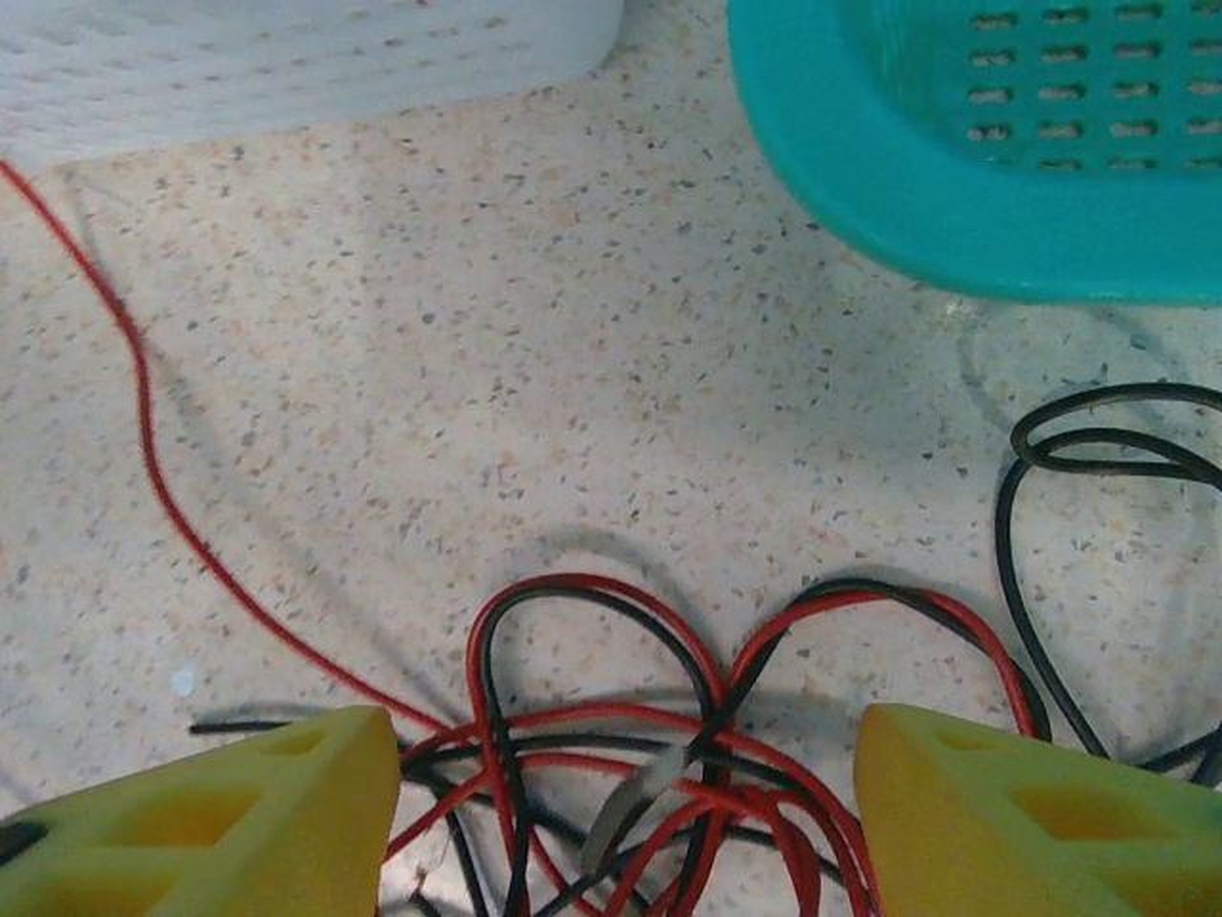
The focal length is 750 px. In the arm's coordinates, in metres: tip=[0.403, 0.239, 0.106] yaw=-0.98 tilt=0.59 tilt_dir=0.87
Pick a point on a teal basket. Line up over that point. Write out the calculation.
Teal basket: pixel (955, 172)
Going straight down, the gripper lands at: (690, 646)
Offset right in the picture ≈ 0.038 m
Offset up in the picture ≈ 0.062 m
Picture right, in the arm's axes = (cos(yaw), sin(yaw)) = (cos(-0.98), sin(-0.98)) = (0.557, -0.830)
Picture up, in the arm's axes = (-sin(yaw), cos(yaw)) = (0.830, 0.557)
Move = offset right * picture right + offset up * picture up = 0.038 * (0.557, -0.830) + 0.062 * (0.830, 0.557) = (0.073, 0.003) m
Target = tip + move = (0.403, 0.239) + (0.073, 0.003) = (0.476, 0.242) m
Length of the move = sqrt(0.073^2 + 0.003^2) = 0.073 m
Lined up already (within 0.02 m)? 0.073 >= 0.02, so no
